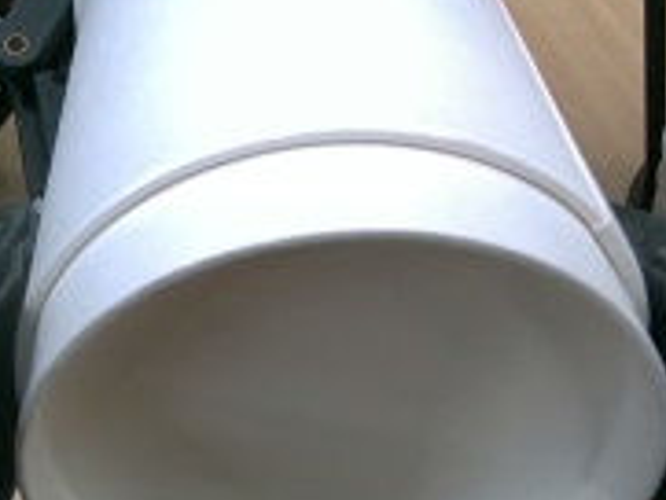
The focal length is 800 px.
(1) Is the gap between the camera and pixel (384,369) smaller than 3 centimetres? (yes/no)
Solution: No
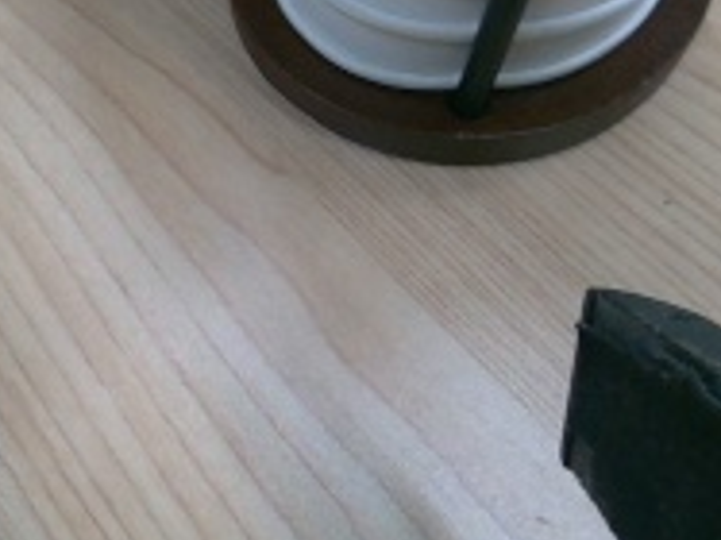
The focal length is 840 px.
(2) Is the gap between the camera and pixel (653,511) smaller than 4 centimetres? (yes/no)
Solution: No
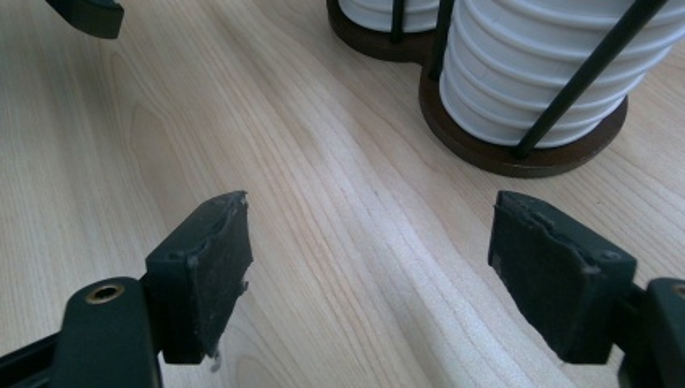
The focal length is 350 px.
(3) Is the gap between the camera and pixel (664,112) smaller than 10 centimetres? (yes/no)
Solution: No
